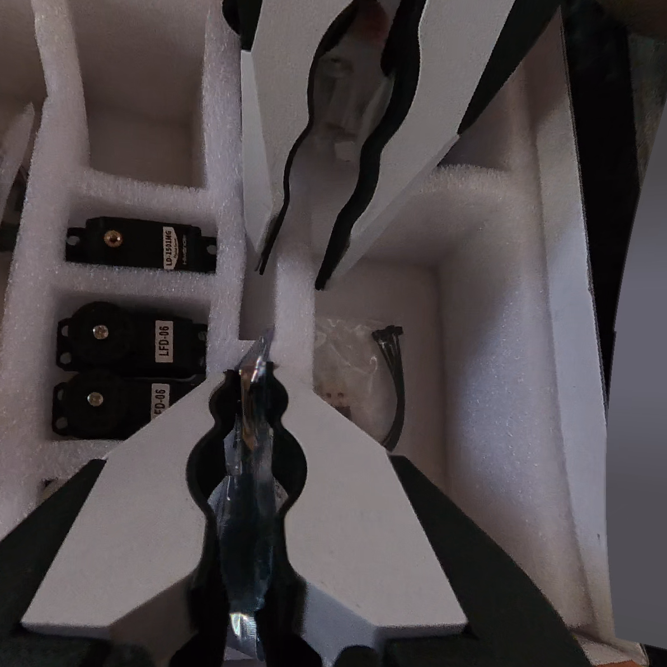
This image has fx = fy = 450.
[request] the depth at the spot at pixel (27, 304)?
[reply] 12.7 cm
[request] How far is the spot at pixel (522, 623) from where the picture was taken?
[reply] 6.3 cm
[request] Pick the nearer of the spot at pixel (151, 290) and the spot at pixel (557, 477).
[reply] The spot at pixel (151, 290)
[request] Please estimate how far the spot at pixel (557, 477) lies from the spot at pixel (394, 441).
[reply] 6.8 cm
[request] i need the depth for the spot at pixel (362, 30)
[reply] 19.4 cm
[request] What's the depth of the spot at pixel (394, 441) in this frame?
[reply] 21.8 cm
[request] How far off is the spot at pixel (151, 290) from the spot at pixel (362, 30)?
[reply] 12.7 cm
